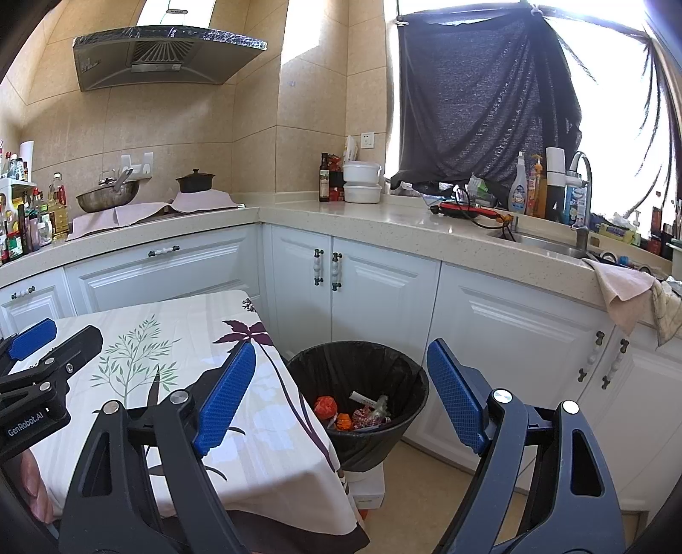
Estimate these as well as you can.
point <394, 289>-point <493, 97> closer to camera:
Point <394, 289>
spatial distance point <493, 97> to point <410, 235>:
90.0 cm
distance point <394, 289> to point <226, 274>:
65.8 cm
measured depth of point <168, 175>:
109.4 cm
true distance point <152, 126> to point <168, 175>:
30.5 cm
